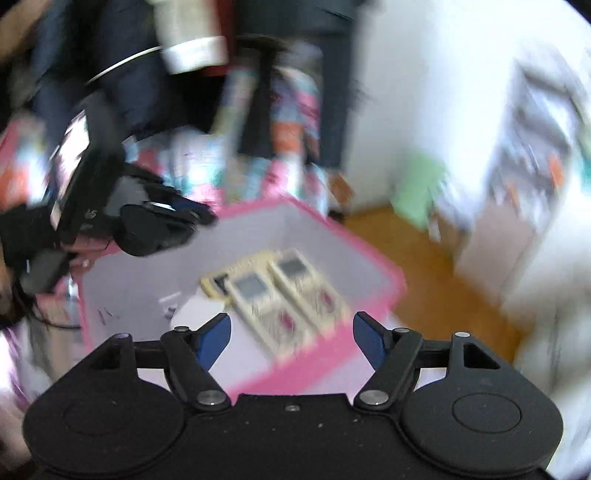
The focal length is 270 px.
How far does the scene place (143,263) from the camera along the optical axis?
0.285 metres

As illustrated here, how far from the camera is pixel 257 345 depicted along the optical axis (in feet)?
1.008

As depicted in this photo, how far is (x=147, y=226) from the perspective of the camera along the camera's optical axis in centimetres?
20.4

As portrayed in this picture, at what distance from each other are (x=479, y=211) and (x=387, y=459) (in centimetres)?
198.5

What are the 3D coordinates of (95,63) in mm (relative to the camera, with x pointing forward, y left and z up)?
(366, 428, 425)

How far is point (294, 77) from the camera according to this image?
35.05 inches

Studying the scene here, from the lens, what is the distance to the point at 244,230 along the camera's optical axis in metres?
0.365

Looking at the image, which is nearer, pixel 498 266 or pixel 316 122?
pixel 316 122

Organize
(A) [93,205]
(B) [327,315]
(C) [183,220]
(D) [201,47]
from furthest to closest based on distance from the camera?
(D) [201,47], (B) [327,315], (C) [183,220], (A) [93,205]

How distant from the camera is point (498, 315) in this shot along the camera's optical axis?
4.726 ft

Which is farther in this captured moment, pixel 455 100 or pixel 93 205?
pixel 455 100

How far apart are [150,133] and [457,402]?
688 millimetres

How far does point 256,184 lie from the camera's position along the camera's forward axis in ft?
3.577

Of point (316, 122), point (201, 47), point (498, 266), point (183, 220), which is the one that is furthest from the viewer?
point (498, 266)

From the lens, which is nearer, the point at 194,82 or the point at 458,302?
the point at 194,82

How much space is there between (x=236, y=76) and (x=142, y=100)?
458mm

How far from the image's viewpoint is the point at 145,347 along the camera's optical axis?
81 millimetres

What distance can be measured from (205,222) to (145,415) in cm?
26.4

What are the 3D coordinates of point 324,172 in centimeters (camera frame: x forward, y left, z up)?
(120.0, -15.1, 38.8)

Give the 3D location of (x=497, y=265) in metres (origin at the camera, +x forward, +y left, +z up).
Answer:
(1.493, -1.411, -0.054)

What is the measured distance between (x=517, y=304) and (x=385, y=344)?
2022mm

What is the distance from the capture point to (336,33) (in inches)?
28.01

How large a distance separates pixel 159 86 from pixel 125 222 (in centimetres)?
47.8
